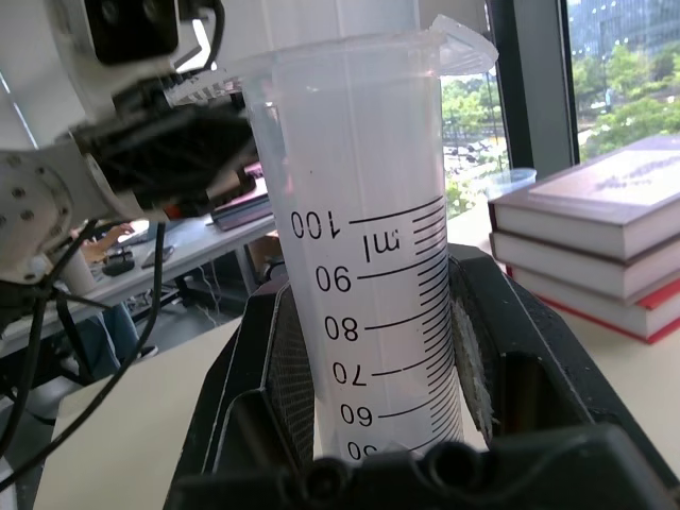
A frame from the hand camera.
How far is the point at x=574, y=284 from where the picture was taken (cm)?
39.0 centimeters.
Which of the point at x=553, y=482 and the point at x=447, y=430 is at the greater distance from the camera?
The point at x=447, y=430.
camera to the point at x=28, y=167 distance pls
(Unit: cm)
20.8 centimeters.
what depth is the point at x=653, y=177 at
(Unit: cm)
38.3 centimeters.
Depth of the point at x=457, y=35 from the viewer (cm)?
6.8 centimeters.
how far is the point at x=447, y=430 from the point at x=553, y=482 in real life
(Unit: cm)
3.7 centimeters.
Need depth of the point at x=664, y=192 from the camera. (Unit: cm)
34.6 centimeters.
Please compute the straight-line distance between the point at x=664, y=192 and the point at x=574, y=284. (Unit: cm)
10.4 centimeters.
